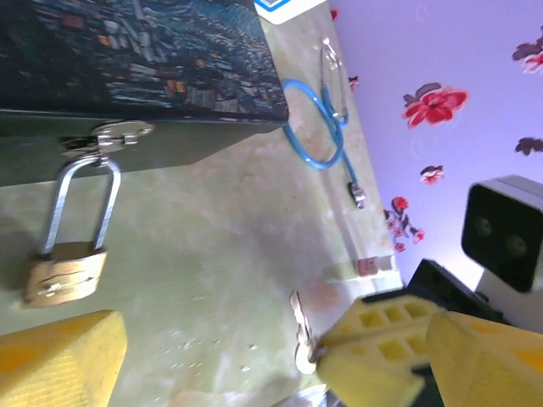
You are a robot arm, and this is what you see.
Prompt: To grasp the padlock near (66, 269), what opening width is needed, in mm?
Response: 26 millimetres

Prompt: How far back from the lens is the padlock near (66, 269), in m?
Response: 0.142 metres

